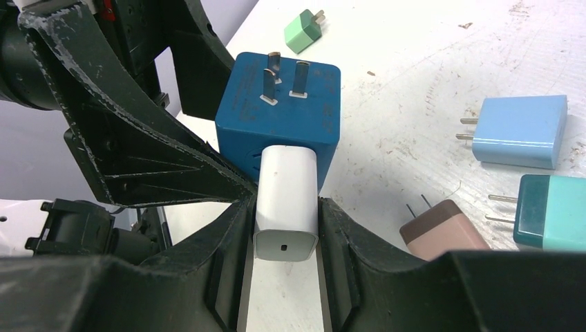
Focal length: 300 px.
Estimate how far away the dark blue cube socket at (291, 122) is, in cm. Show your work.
Physical size ≈ 5.9 cm
Edge pixels: (218, 111), (339, 130)
Apparent size = √((339 − 218)² + (130 − 111)²) = 122 px
Distance from the camera = focal length × physical size ÷ apparent size = 300 × 5.9 ÷ 122 = 14.5 cm
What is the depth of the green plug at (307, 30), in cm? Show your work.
Physical size ≈ 4.2 cm
Edge pixels: (295, 18), (316, 39)
Apparent size = √((316 − 295)² + (39 − 18)²) = 30 px
Distance from the camera = focal length × physical size ÷ apparent size = 300 × 4.2 ÷ 30 = 42.0 cm
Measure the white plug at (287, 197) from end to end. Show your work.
Physical size ≈ 5.3 cm
Edge pixels: (284, 261), (291, 145)
Apparent size = √((291 − 284)² + (261 − 145)²) = 116 px
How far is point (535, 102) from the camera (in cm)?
18.1
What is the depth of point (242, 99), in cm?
14.9
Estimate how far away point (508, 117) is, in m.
0.187
